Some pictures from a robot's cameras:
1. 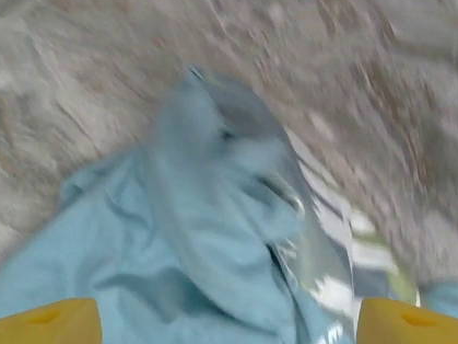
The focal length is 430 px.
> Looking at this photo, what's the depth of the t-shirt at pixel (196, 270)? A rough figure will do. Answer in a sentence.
From the lens, the t-shirt at pixel (196, 270) is about 255 mm away.
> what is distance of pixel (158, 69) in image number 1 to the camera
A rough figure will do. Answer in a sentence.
The range from the camera to pixel (158, 69) in image number 1 is 340 mm.
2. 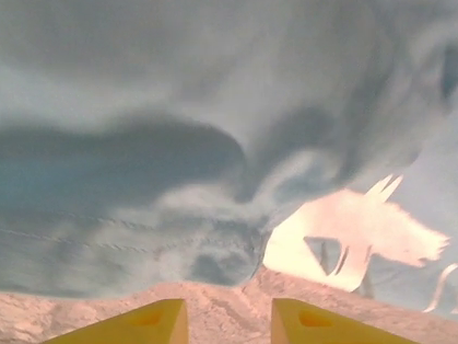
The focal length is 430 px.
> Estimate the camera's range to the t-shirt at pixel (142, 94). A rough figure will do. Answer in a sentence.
Relative to the camera, the t-shirt at pixel (142, 94) sits at a depth of 123 mm.
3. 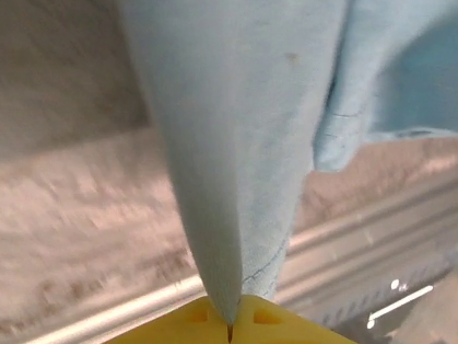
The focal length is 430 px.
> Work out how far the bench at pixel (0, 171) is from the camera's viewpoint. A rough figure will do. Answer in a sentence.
The camera is separated from the bench at pixel (0, 171) by 102 mm.
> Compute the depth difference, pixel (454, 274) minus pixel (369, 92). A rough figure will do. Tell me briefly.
The range offset of pixel (454, 274) beyond pixel (369, 92) is 237 mm.
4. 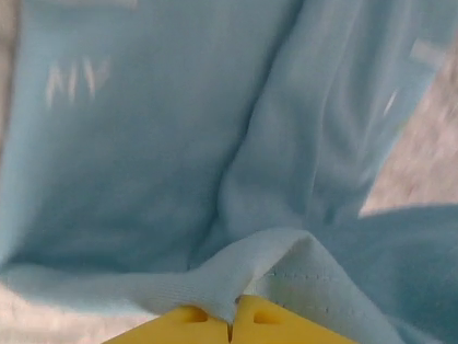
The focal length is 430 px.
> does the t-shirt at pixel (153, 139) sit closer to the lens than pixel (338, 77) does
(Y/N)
Y
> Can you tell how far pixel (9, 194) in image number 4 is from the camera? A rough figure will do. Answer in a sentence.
Looking through the camera, pixel (9, 194) in image number 4 is about 148 mm away.
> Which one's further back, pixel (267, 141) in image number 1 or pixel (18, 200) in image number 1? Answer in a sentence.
Checking pixel (267, 141) in image number 1 against pixel (18, 200) in image number 1, the farther from the camera turns out to be pixel (18, 200) in image number 1.
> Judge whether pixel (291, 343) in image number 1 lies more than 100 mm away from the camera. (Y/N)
Y
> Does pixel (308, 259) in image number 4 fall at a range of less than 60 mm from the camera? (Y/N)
N
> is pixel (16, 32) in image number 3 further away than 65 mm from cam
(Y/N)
Y
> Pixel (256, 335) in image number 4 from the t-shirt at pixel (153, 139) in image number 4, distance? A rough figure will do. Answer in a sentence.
A straight line from pixel (256, 335) in image number 4 to the t-shirt at pixel (153, 139) in image number 4 would be 111 mm long.
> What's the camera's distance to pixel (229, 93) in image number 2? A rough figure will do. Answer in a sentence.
Along the camera's viewing axis, pixel (229, 93) in image number 2 is 129 mm out.
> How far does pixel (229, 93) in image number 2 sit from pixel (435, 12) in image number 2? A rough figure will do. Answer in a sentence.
The Euclidean distance from pixel (435, 12) in image number 2 to pixel (229, 93) in image number 2 measures 66 mm.
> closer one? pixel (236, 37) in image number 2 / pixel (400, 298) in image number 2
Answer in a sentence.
Between pixel (236, 37) in image number 2 and pixel (400, 298) in image number 2, the one more in the foreground is pixel (236, 37) in image number 2.
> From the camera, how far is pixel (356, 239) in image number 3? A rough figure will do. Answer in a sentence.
The scene depth at pixel (356, 239) in image number 3 is 228 mm.
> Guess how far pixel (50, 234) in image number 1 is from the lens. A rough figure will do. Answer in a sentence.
Pixel (50, 234) in image number 1 appears at a camera distance of 282 mm.
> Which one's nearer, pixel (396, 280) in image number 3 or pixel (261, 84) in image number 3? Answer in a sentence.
Between pixel (396, 280) in image number 3 and pixel (261, 84) in image number 3, the one that comes first in depth is pixel (261, 84) in image number 3.
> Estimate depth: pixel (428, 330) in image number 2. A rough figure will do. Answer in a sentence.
The camera sees pixel (428, 330) in image number 2 at a depth of 283 mm.
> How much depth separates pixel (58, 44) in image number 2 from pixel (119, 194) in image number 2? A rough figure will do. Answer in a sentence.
The front-to-back separation from pixel (58, 44) in image number 2 back to pixel (119, 194) in image number 2 is 28 mm.
